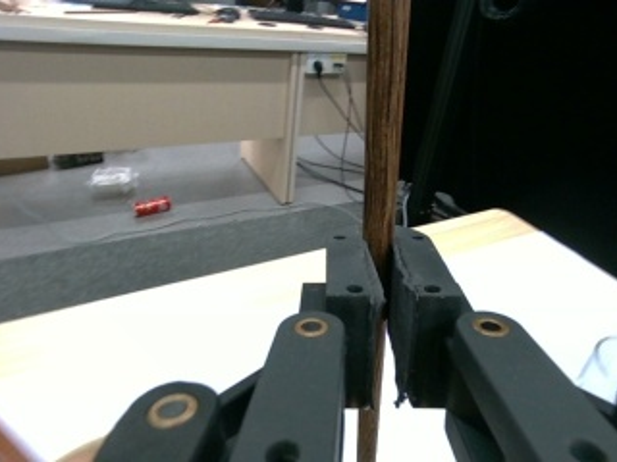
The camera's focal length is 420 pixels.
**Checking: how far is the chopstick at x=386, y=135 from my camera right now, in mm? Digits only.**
89

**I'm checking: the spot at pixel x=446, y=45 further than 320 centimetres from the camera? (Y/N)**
N

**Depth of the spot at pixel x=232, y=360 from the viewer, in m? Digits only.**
0.382

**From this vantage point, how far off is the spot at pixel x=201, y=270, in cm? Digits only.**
151.4

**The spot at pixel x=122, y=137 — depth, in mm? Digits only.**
1501

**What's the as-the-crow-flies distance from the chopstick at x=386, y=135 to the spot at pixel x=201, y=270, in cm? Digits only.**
148.7

